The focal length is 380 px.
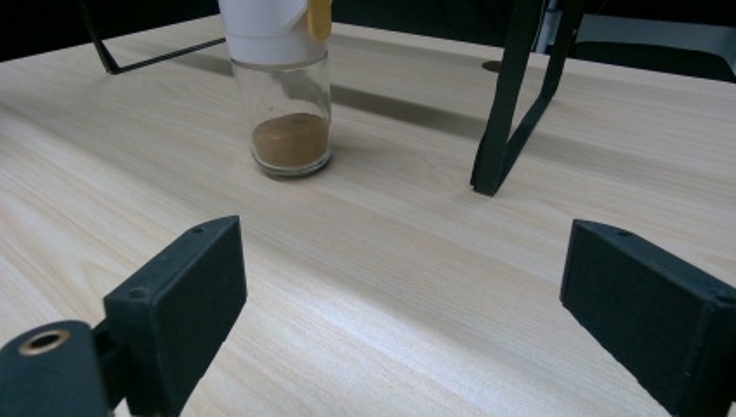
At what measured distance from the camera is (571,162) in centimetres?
35.1

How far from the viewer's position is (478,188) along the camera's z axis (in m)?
0.313

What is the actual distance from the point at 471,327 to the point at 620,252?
144 mm

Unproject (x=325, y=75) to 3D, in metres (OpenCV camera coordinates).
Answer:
(-0.033, -0.107, 0.301)

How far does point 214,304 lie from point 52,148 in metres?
0.422

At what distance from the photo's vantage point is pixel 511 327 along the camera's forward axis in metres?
0.213

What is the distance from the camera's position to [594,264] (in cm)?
8.9

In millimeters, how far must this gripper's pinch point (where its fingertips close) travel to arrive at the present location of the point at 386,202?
194

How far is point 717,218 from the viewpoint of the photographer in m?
0.286

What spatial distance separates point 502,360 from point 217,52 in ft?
2.098

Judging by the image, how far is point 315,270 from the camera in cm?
24.9

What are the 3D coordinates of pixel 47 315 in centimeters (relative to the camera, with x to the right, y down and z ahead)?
(-18.8, 6.2, 22.0)

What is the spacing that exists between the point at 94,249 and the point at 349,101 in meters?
0.311

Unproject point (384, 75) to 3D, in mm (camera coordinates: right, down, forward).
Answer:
(26, -193, 542)

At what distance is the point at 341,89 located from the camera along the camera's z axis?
499mm

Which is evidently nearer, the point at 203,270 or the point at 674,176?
the point at 203,270

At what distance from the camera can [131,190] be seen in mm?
321

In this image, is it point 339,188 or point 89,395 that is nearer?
point 89,395

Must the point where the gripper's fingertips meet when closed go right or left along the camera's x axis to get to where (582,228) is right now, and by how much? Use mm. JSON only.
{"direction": "right", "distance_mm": 44}

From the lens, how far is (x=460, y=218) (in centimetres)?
29.0

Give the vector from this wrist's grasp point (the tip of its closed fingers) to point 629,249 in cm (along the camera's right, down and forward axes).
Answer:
(4.8, 0.0, -3.2)

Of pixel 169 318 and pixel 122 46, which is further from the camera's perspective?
pixel 122 46

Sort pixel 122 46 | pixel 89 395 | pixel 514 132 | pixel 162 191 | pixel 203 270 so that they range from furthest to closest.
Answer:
pixel 122 46
pixel 514 132
pixel 162 191
pixel 203 270
pixel 89 395

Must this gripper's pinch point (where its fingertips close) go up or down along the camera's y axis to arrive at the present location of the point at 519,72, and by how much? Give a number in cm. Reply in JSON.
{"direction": "up", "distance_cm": 10.0}

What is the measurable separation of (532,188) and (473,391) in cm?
19.3

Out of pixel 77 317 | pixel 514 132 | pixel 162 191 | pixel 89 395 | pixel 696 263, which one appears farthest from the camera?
pixel 514 132

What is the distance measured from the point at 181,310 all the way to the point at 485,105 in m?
0.453
